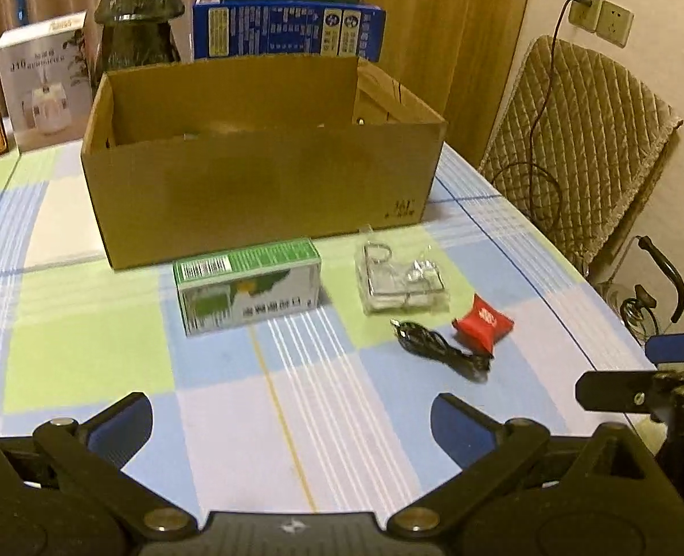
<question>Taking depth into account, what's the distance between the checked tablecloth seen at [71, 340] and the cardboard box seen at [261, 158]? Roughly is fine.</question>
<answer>0.22 m</answer>
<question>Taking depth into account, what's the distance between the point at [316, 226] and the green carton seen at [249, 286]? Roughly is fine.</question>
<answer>0.13 m</answer>
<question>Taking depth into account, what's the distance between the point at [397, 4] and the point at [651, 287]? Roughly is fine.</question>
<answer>0.78 m</answer>
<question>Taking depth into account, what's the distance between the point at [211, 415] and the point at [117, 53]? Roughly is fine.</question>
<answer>0.50 m</answer>
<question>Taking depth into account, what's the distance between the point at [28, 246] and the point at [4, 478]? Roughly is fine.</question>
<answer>0.43 m</answer>
